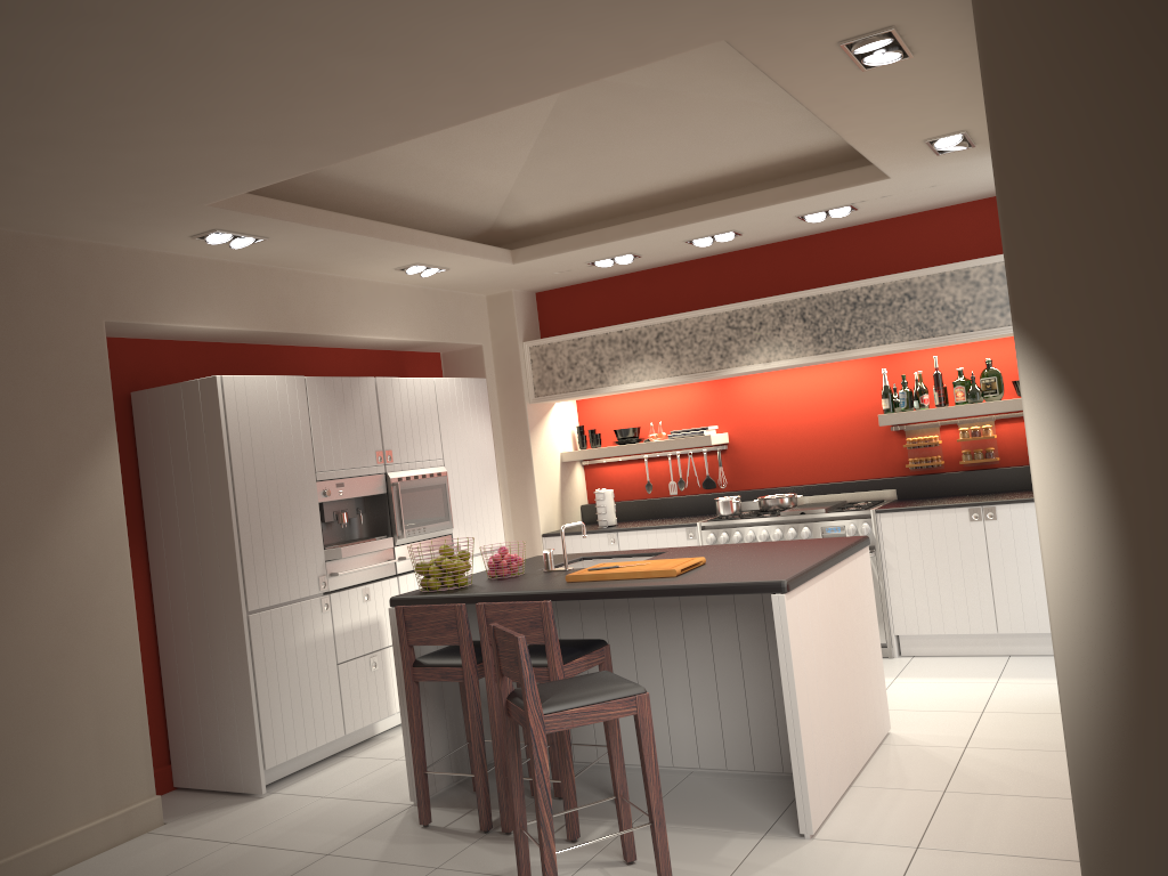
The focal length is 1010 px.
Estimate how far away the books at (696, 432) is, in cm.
814.5
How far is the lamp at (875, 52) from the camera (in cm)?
378.4
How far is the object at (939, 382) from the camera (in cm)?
719.3
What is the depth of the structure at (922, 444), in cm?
740.0
